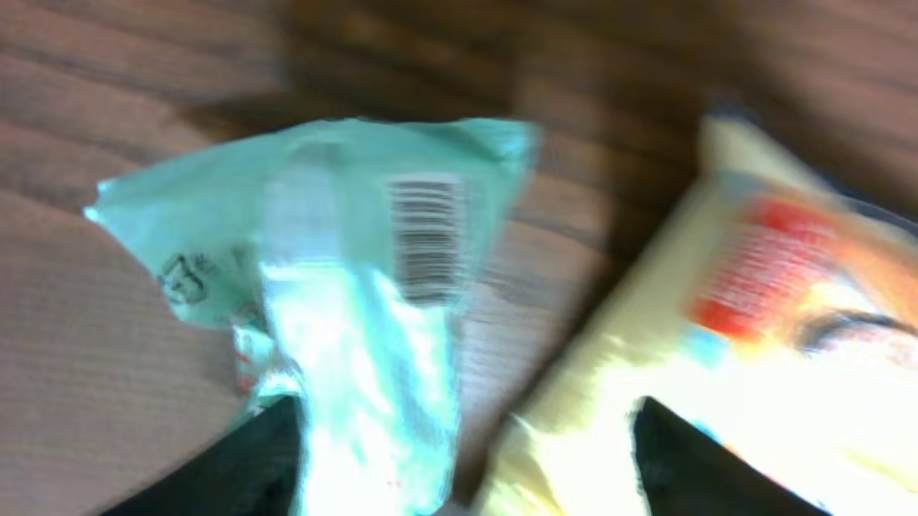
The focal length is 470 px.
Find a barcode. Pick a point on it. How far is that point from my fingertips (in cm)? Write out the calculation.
Where the fingertips would meet: at (458, 423), depth ≈ 9.5 cm
Barcode: at (428, 199), depth ≈ 8.2 cm
Ahead = object depth - fingertip depth = 8.2 - 9.5 = -1.3 cm
Right of the fingertips ≈ -0.5 cm
Down from the fingertips ≈ -4.4 cm
Distance = √(ahead² + right² + down²) = √((-1.3)² + (-0.5)² + (-4.4)²) = 4.6 cm
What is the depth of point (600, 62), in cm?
10.4
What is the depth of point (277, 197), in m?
0.075
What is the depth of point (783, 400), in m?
0.099
